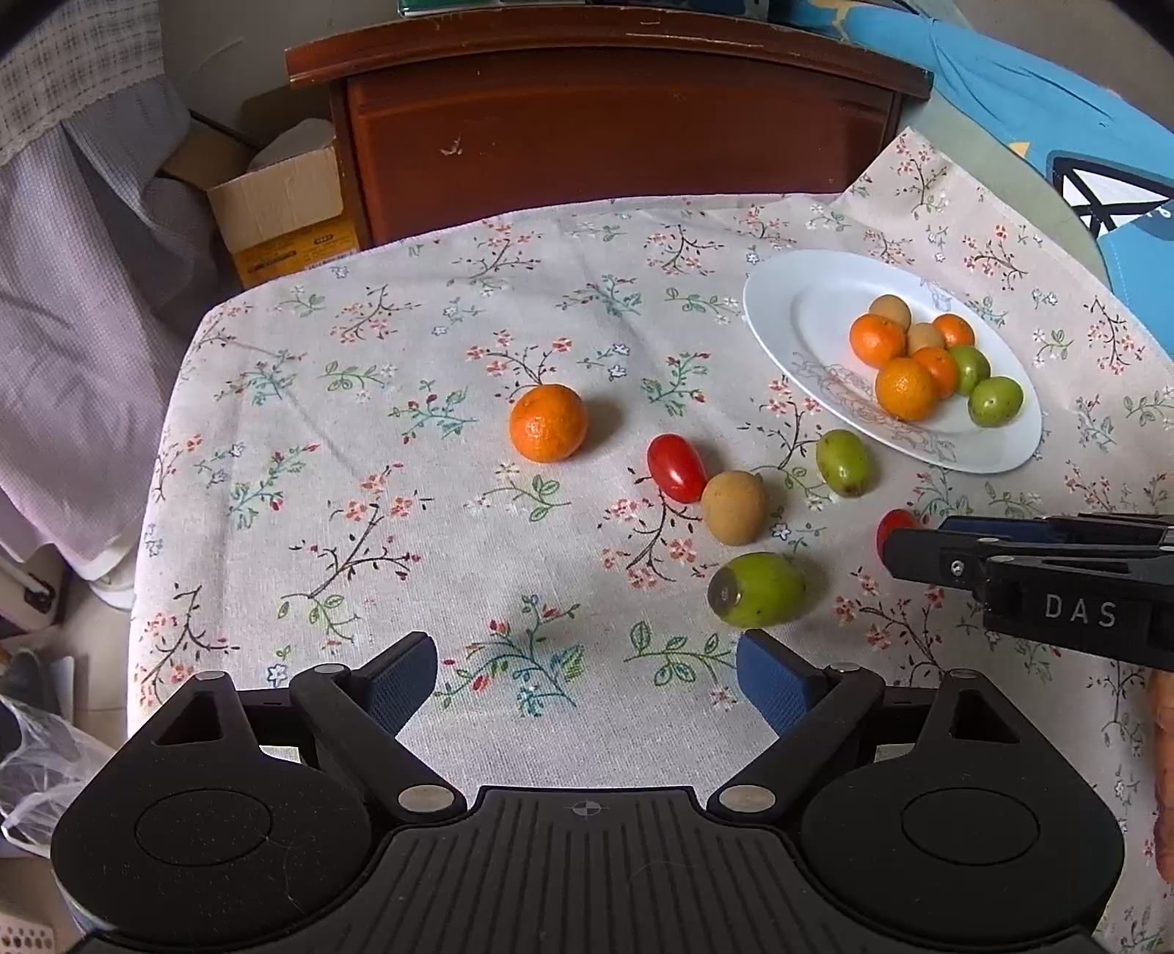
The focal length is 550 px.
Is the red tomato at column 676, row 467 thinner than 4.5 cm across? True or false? true
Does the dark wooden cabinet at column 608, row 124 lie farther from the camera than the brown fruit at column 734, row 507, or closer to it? farther
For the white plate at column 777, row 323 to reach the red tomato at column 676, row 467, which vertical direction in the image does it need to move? down
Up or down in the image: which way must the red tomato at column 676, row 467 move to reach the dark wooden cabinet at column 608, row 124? up
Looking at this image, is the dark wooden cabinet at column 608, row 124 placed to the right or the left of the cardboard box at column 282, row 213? right
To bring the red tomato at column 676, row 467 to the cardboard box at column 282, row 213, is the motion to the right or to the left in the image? left
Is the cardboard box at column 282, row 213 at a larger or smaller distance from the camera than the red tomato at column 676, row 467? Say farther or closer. farther
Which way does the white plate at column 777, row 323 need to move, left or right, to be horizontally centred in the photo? left
